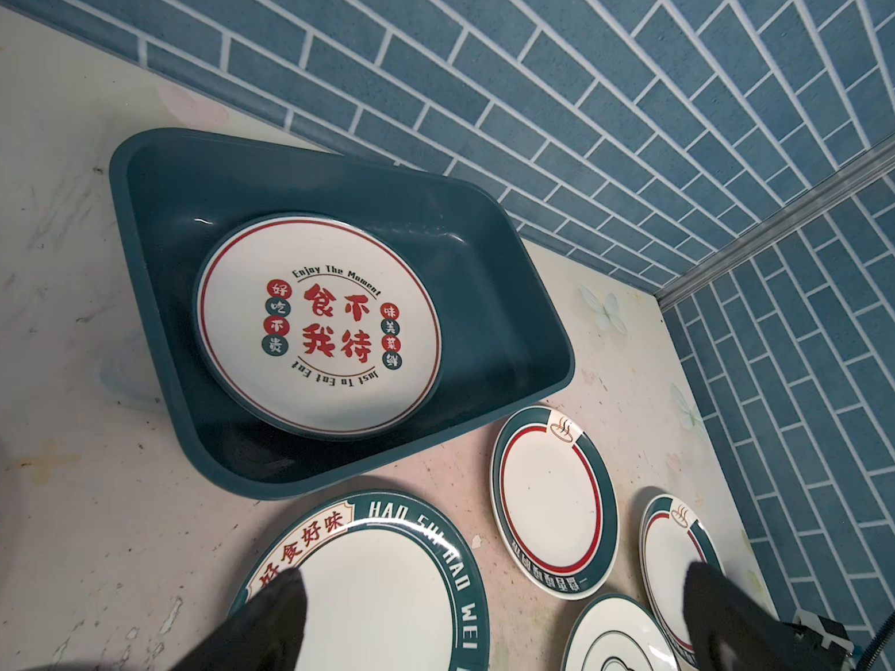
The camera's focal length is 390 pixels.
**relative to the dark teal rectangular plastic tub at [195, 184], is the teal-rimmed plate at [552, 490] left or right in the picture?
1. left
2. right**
2

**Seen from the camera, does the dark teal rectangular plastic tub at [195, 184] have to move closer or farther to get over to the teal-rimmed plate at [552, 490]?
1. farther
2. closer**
1

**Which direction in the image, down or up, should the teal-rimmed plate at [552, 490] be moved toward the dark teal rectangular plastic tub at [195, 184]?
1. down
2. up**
2

